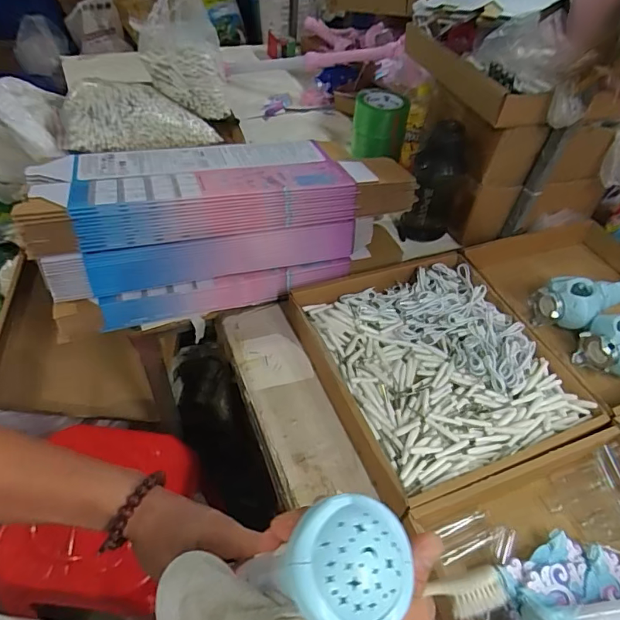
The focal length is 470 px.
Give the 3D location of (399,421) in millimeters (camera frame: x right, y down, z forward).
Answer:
(127, 159, 663)

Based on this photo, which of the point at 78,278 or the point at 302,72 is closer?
the point at 78,278

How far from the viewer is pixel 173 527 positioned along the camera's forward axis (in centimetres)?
34.6

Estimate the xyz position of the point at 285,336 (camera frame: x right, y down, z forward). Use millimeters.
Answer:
(-40, 43, 771)

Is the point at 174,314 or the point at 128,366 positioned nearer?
the point at 174,314

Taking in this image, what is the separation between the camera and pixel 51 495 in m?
0.341

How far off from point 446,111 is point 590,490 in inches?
27.96

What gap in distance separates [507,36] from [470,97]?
5.40 inches

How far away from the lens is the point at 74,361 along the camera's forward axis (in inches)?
43.62

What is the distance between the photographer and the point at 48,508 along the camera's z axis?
0.344m

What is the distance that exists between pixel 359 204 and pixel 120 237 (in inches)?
14.56

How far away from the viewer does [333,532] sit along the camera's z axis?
19.3 centimetres

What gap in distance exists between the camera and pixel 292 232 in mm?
747

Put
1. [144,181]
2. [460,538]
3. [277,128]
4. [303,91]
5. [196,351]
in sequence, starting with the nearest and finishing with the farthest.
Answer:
[460,538]
[144,181]
[196,351]
[277,128]
[303,91]

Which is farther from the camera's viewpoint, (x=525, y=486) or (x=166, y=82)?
(x=166, y=82)

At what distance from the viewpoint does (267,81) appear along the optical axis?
1.439 meters

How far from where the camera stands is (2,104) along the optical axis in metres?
0.910

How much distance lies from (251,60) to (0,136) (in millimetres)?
742

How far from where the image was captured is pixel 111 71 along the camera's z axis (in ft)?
4.834

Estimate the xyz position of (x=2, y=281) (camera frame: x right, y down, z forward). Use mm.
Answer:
(-722, -67, 1091)

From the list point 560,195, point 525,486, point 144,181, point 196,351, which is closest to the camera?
point 525,486

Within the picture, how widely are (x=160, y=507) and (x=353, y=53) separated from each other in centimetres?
130.7

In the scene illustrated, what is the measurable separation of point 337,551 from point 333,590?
0.53 inches
